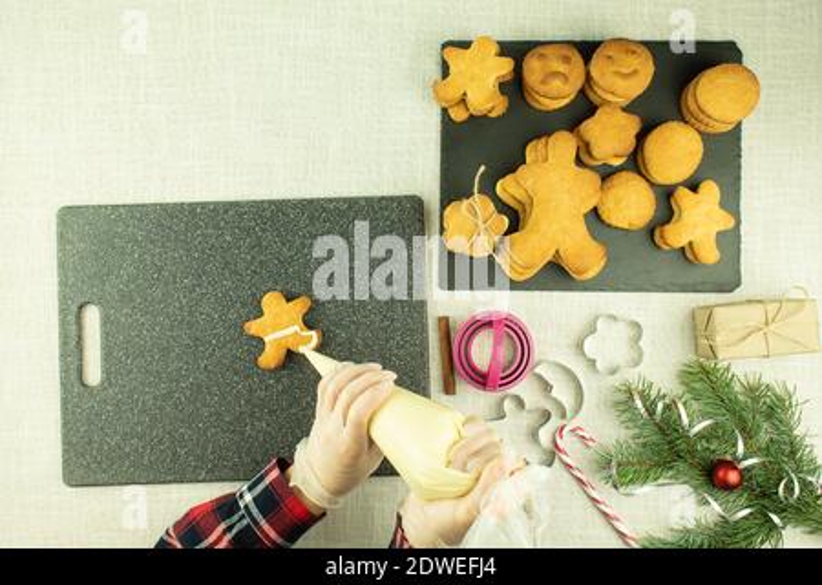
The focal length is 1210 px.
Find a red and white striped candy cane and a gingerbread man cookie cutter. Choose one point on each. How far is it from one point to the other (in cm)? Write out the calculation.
Red and white striped candy cane: at (589, 485), depth: about 122.9 cm
Gingerbread man cookie cutter: at (539, 412), depth: about 124.0 cm
Difference across the image: about 8.8 cm
Depth difference = 124.0 - 122.9 = 1.1 cm
Total distance = sqrt(difference across the image^2 + depth difference^2) = sqrt(8.8^2 + 1.1^2) = 8.9 cm
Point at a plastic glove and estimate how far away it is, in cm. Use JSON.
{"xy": [342, 434], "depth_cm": 100.2}
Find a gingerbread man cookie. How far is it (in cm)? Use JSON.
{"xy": [552, 212], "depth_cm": 117.5}
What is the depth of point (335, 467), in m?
1.023
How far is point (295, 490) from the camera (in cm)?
107.1
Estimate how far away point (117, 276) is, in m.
1.246
